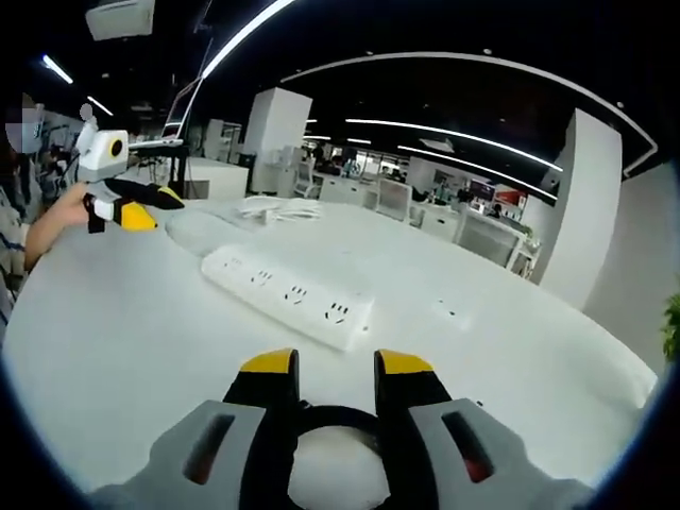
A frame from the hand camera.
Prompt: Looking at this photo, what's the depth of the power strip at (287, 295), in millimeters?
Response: Somewhere near 225 mm.

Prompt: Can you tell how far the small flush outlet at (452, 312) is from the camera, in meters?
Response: Roughly 0.313 m from the viewpoint.

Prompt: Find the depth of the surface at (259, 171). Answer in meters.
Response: Roughly 4.284 m.

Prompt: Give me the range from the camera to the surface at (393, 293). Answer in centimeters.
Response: I'd say 33.4 cm.

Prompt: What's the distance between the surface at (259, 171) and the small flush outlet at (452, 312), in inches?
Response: Roughly 186.5 in.

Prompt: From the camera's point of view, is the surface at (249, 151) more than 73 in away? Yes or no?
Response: Yes.

